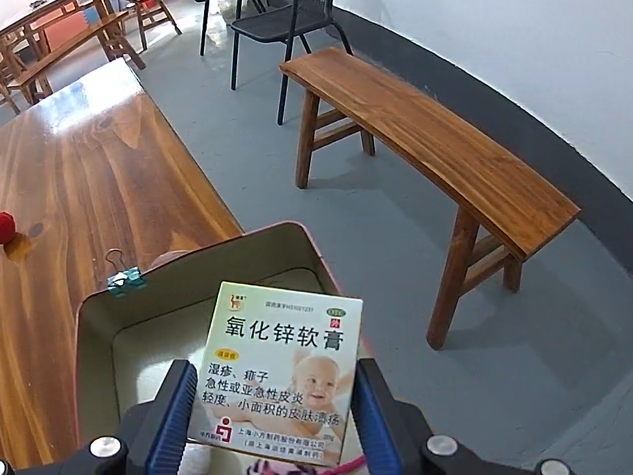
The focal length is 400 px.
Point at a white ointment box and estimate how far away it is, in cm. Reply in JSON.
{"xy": [279, 370], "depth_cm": 10.7}
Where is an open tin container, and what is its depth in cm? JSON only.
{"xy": [124, 344], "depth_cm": 30.7}
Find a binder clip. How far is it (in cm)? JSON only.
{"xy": [126, 275], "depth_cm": 27.3}
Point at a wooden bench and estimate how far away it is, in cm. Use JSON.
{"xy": [429, 147], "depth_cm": 83.9}
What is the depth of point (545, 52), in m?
0.95
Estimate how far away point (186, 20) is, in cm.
314.0
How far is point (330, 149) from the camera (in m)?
1.61
